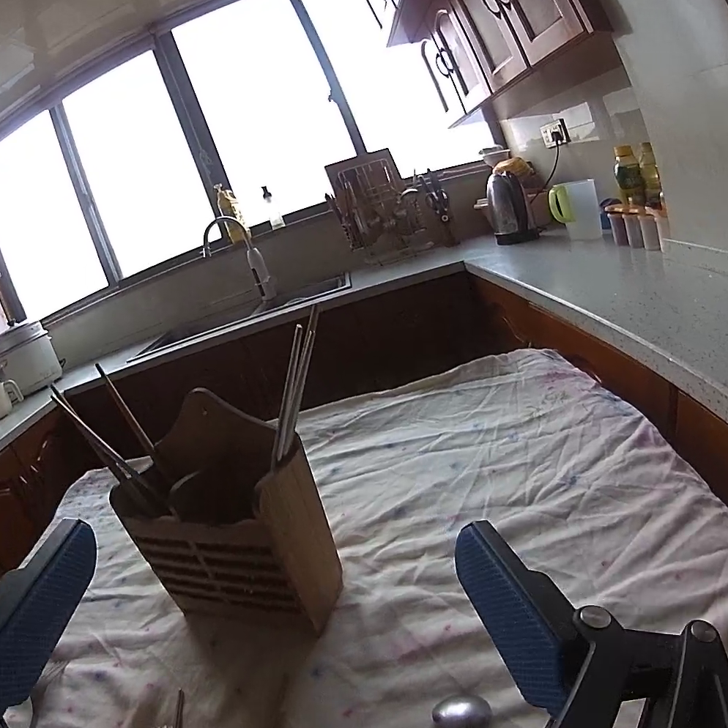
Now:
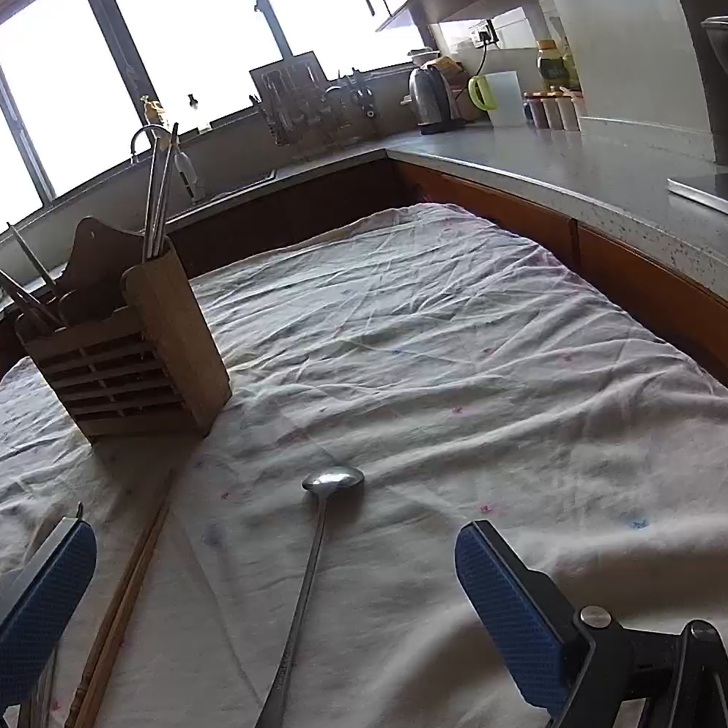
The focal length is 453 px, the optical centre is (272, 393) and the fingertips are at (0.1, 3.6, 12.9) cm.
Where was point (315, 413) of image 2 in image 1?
[439, 630]
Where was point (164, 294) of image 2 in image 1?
[295, 508]
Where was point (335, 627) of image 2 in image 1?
out of view
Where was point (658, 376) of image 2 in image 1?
out of view
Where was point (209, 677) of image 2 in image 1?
out of view
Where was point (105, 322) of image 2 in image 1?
[225, 528]
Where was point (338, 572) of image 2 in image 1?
out of view
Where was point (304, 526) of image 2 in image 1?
out of view
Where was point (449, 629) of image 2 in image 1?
out of view
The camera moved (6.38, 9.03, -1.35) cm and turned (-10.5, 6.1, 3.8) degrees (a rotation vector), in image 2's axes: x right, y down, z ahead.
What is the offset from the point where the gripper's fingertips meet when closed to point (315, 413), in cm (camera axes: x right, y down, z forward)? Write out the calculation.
Match in image 1: (439, 630)
Lens distortion: too large to triangulate
Depth by eye ≈ 31.7 cm
Right of the camera = (x − centre x) × depth / focal length = (315 − 272) × 31.7 / 453 = 3.0 cm
Down from the camera = (y − centre y) × depth / focal length = (413 − 393) × 31.7 / 453 = 1.4 cm
From the fingertips = (right, down, depth) − fingertips = (3.0, 1.4, 31.7) − (0.1, 3.6, 12.9) = (2.9, -2.2, 18.8) cm
Between the fingers? no
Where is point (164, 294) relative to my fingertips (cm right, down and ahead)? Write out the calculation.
Match in image 1: (295, 508)
Lens distortion: small
Without the rotation = (295, 508) rotated by (10.5, -6.1, -3.8) degrees = (251, 422)
Shift in y = 422 − 294 = 128 px
Pixels from centre = 422 − 393 = 29 px
Depth = (focal length × move down − pixels from centre × move ahead) / shift = (453 × 9.03 − 29 × (-1.35)) / 128 = (4090.59 − (-39.15)) / 128 = 4129.74 / 128 = 32.3 cm
Right of the camera ≈ -8.0 cm
Down from the camera ≈ -7.4 cm
From the fingertips = (right, down, depth) − fingertips = (-8.0, -7.4, 32.3) − (0.1, 3.6, 12.9) = (-8.1, -11.0, 19.4) cm
Between the fingers? no
